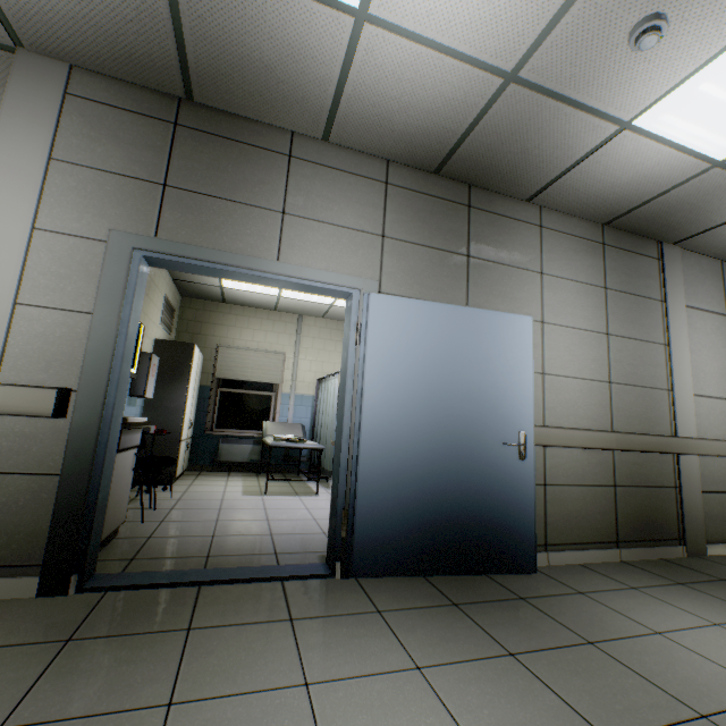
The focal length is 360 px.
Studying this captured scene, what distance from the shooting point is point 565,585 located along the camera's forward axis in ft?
8.62

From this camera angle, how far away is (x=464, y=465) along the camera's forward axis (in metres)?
2.75

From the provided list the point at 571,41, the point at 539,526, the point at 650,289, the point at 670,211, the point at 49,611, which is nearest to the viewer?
the point at 49,611

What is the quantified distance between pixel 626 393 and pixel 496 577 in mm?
2279

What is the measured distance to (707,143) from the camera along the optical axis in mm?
2717

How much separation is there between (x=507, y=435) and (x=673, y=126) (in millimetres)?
2514

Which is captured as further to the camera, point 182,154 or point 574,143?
point 574,143

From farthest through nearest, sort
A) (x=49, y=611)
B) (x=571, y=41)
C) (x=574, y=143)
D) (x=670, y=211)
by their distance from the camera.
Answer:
(x=670, y=211) → (x=574, y=143) → (x=571, y=41) → (x=49, y=611)

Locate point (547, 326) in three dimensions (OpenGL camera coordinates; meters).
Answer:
(1.73, 0.35, -3.41)

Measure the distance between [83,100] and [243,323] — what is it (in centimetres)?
512

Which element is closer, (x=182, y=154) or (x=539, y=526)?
(x=182, y=154)

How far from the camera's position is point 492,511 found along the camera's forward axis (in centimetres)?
274

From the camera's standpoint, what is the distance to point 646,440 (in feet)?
11.6

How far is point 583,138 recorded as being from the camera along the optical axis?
2750mm

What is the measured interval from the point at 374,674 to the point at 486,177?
3.58m

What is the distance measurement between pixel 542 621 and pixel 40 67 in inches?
183

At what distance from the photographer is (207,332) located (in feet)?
23.6

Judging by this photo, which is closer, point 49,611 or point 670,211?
point 49,611

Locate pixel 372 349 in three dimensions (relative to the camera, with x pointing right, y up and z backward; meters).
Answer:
(0.07, 0.10, -2.72)

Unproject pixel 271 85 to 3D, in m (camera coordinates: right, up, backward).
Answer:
(-0.62, 1.90, -2.48)

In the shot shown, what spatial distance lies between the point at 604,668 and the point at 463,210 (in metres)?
3.25

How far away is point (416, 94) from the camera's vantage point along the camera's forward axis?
8.13 ft

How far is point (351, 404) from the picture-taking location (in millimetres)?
2715
